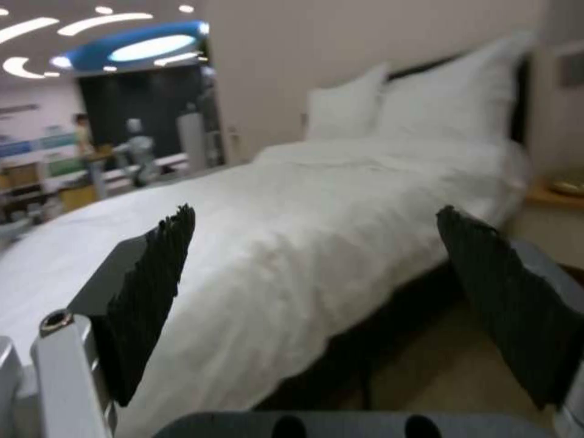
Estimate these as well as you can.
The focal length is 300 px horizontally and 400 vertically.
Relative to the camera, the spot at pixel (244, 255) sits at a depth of 638 millimeters.
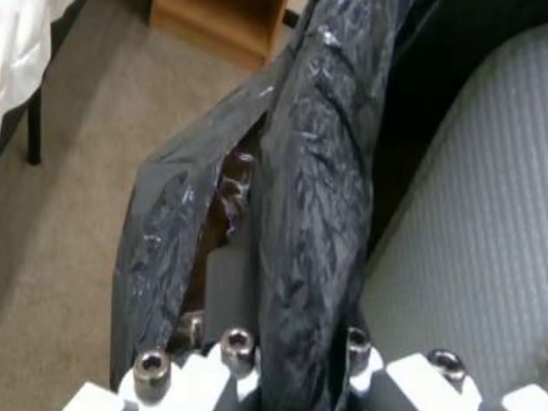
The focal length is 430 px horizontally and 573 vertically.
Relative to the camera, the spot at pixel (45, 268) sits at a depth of 740 millimeters.
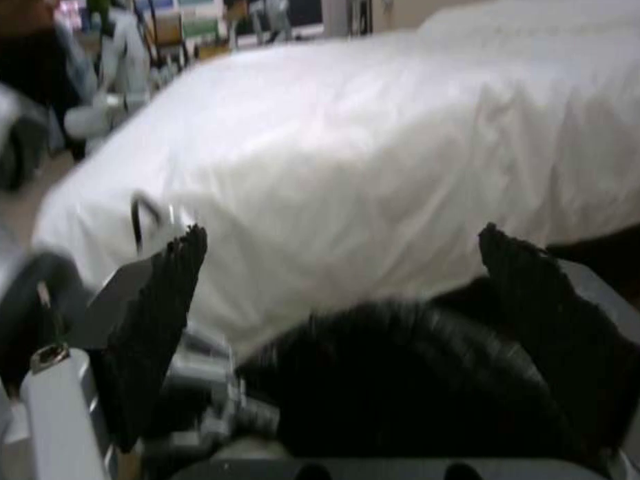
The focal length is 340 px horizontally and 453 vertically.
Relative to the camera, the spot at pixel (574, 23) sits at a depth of 959 millimeters.
